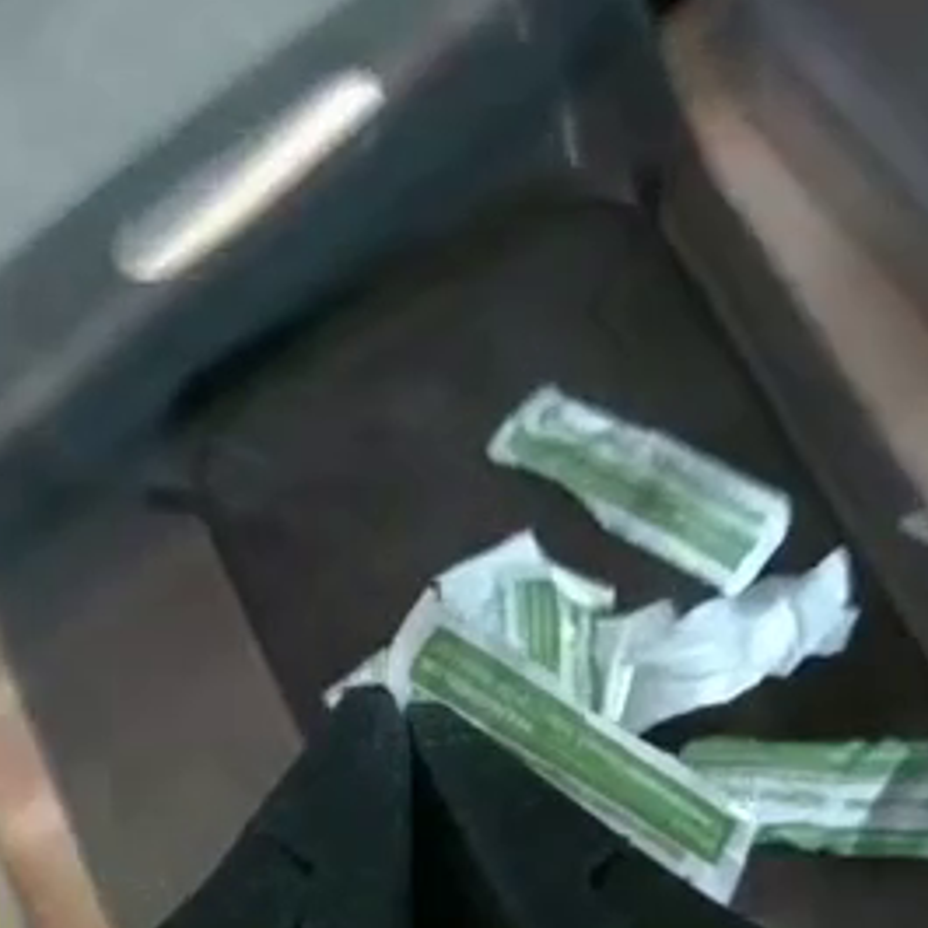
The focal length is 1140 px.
If paint floods the photo upward from the bottom, does the white packet located at column 695, row 660 stay clear of it longer than the green-and-white packet located at column 702, row 516?
=> no
Would the left-right distance between the small green-striped packet located at column 453, row 667 and the white packet located at column 695, row 660 start shrinking if the small green-striped packet located at column 453, row 667 rolled toward the right of the picture?
=> yes
If this image were shown on a transparent display and viewed from its front, is the white packet located at column 695, row 660 to the right or left of the small green-striped packet located at column 453, row 667?
=> right
Would the centre of the photo get closer to the green-and-white packet located at column 702, row 516 if the green-and-white packet located at column 702, row 516 were nudged slightly rightward?
=> no
